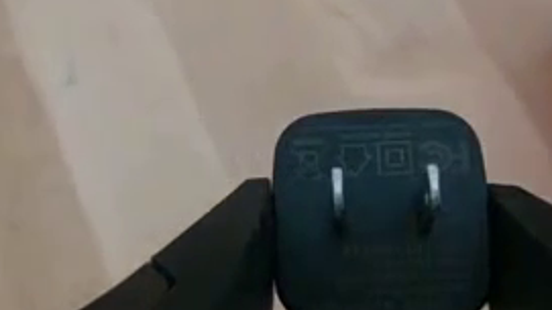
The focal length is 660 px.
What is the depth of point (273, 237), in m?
0.09
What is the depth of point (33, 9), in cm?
23.3
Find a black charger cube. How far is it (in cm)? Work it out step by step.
Pixel: (381, 219)
Opposite edges: (273, 218), (487, 218)
Span in the image = 487 - 273 = 214 px
Real span ≈ 2.9 cm
Distance from the camera = focal length * real span / span in the image = 660 * 2.9 / 214 = 8.9 cm
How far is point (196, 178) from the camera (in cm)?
21.1
